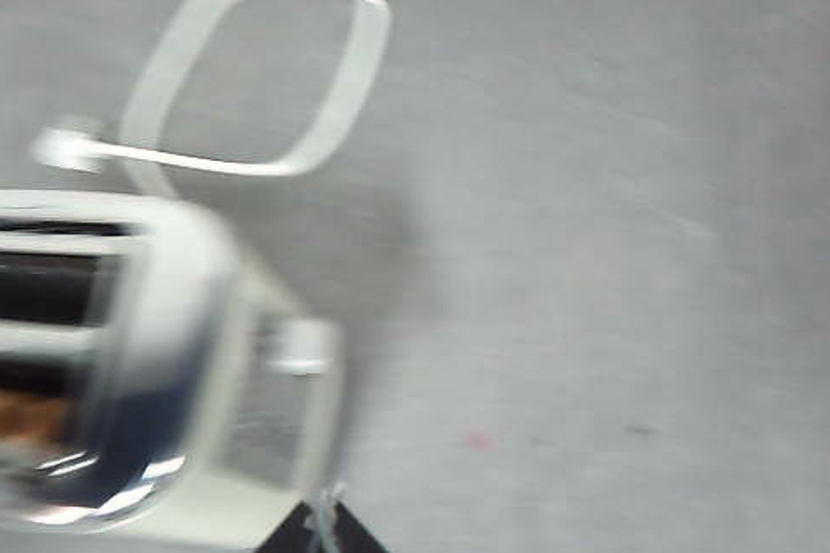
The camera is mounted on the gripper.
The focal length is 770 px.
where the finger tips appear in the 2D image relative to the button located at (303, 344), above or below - below
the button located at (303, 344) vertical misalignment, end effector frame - 4.9 centimetres down
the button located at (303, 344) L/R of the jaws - left
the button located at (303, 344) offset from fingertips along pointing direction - 22.8 centimetres
